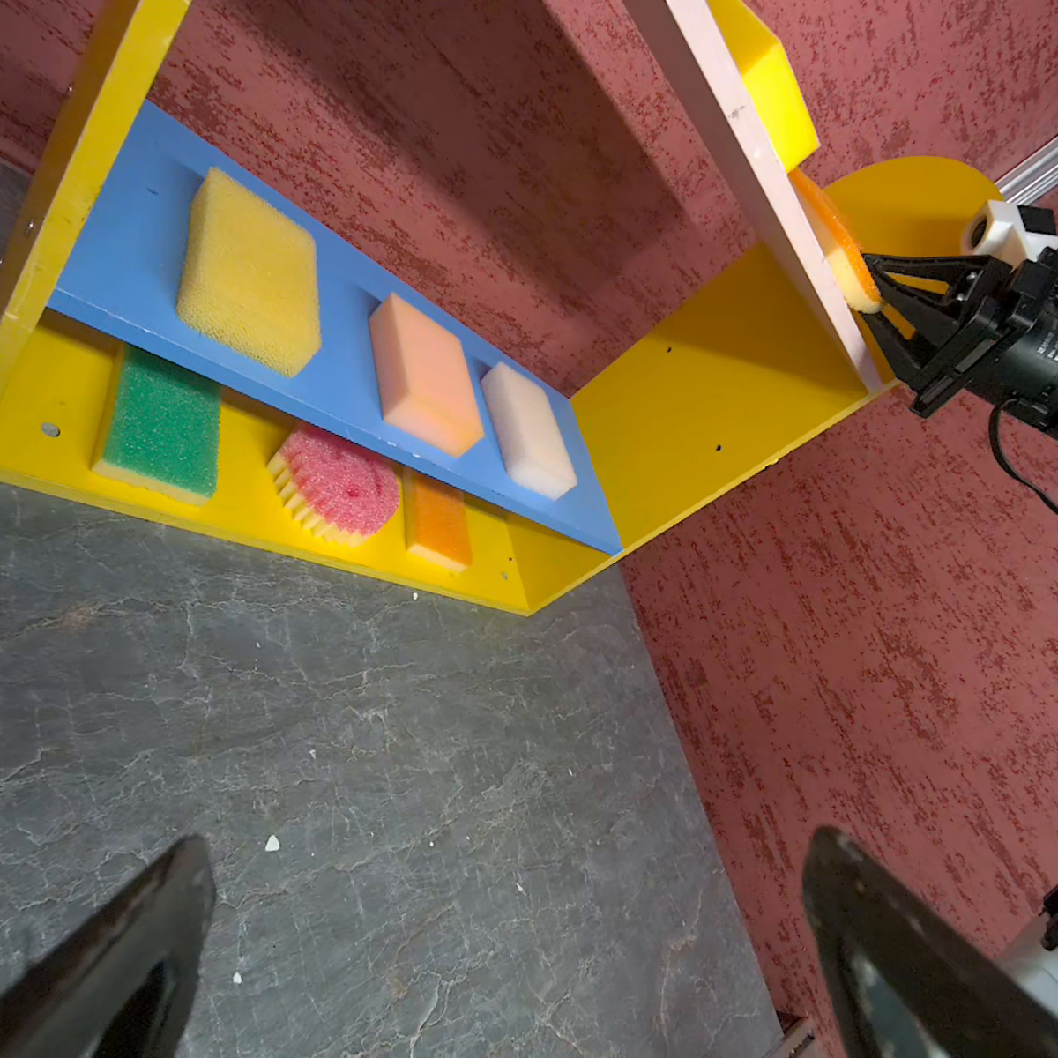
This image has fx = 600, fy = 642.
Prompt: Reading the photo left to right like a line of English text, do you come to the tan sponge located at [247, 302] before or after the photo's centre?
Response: before

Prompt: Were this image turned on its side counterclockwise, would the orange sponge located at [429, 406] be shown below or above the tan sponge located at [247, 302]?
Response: above

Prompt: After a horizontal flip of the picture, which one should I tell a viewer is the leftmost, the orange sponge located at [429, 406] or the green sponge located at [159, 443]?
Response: the orange sponge

